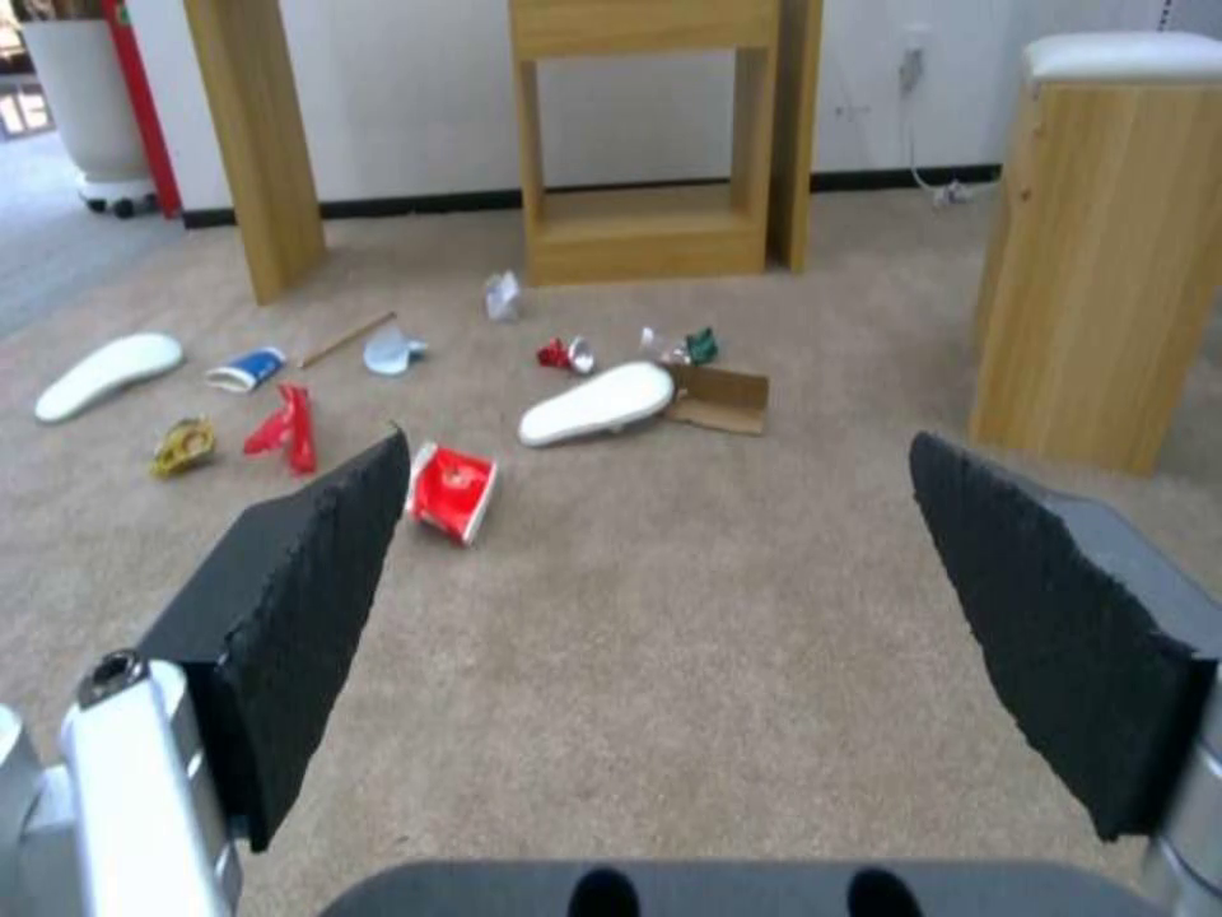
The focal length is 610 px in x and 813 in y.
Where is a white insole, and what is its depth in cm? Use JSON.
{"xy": [630, 392], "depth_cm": 99.3}
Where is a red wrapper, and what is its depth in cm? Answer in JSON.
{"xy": [452, 482], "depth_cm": 85.1}
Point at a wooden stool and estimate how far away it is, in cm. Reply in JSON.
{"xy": [1105, 252], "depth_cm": 79.0}
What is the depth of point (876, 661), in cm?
65.5
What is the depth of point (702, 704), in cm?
62.7
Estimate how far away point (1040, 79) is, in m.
0.78
